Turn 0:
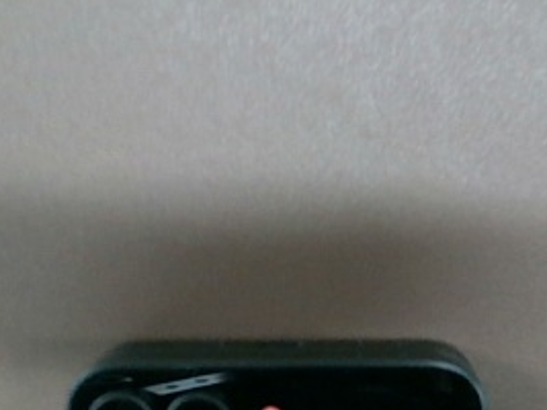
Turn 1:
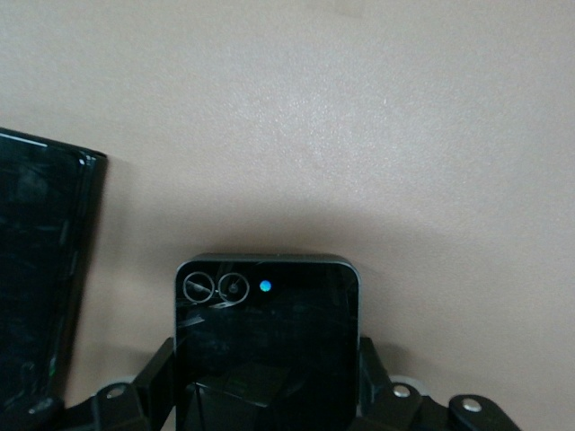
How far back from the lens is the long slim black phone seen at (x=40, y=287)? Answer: ~141 millimetres.
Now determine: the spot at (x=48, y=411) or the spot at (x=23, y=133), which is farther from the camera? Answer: The spot at (x=23, y=133).
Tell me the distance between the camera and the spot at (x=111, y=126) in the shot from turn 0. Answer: ~147 millimetres.
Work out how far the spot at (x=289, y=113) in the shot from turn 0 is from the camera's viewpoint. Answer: ~143 millimetres.
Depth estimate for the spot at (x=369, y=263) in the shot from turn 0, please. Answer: ~144 millimetres.
